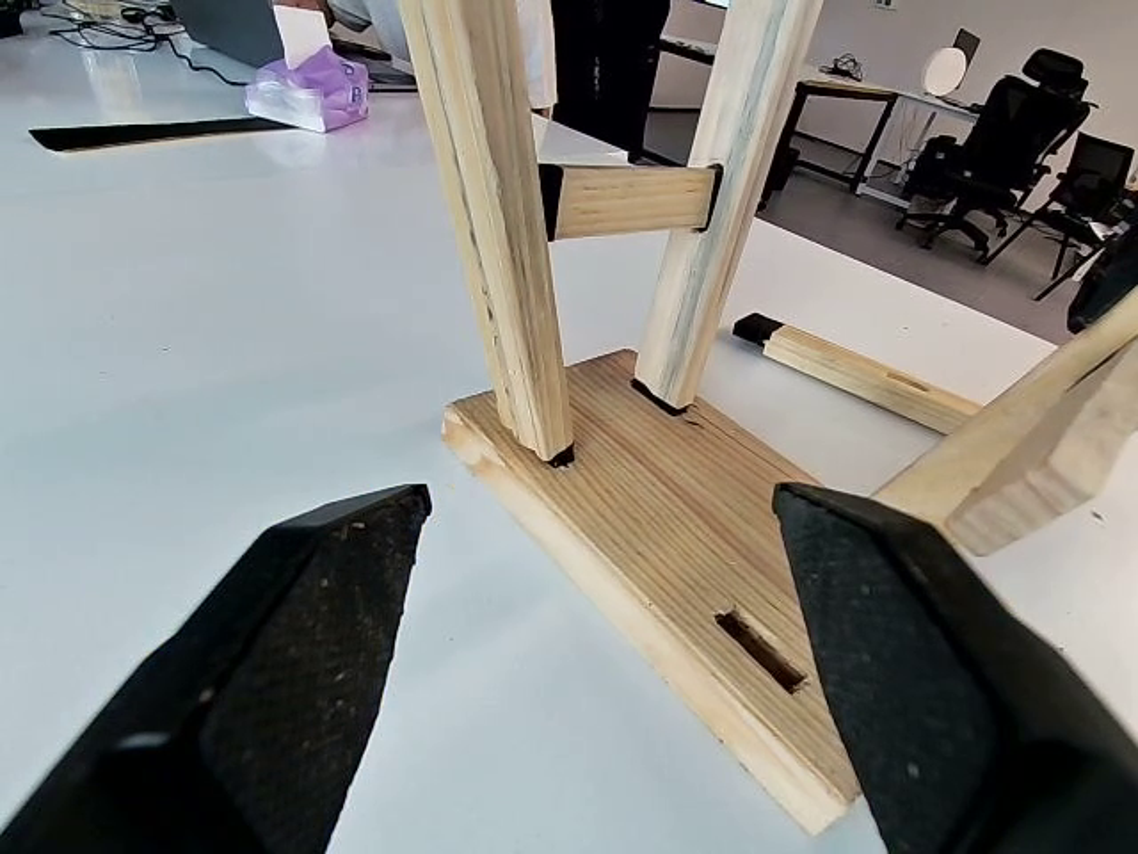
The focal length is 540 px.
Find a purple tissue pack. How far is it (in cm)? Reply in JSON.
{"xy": [317, 96], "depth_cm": 60.2}
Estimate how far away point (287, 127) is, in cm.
61.3
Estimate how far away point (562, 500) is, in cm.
22.4
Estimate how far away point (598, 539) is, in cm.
21.2
